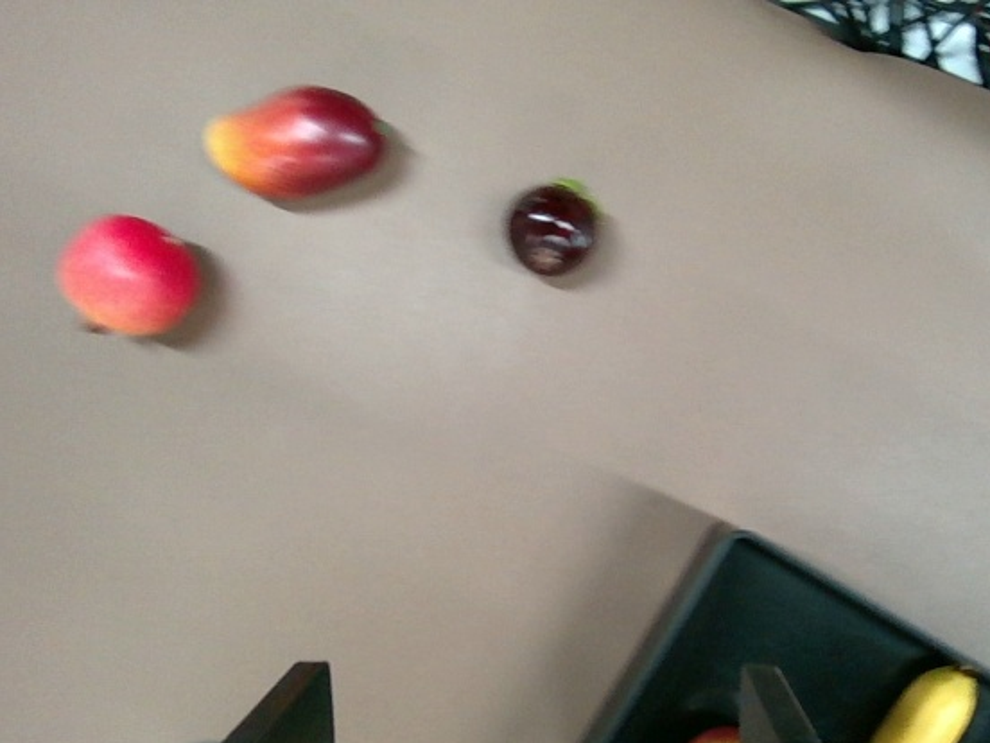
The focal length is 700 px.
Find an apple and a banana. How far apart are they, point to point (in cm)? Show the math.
Apple: at (130, 277), depth ≈ 45.2 cm
Banana: at (926, 722), depth ≈ 44.8 cm
Difference in the image plane ≈ 59.6 cm
Depth difference = 45.2 - 44.8 = 0.4 cm
Straight-line distance = sqrt(difference in the image plane^2 + depth difference^2) = sqrt(59.6^2 + 0.4^2) = 59.6 cm
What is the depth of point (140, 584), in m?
0.533
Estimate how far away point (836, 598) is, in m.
0.490
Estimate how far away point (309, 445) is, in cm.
51.6
